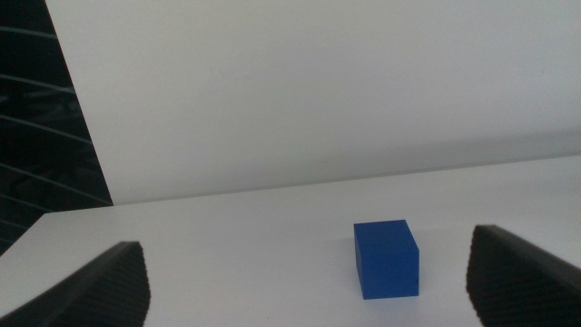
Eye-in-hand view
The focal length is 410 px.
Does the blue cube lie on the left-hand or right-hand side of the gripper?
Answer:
right
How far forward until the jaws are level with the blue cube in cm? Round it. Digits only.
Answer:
20
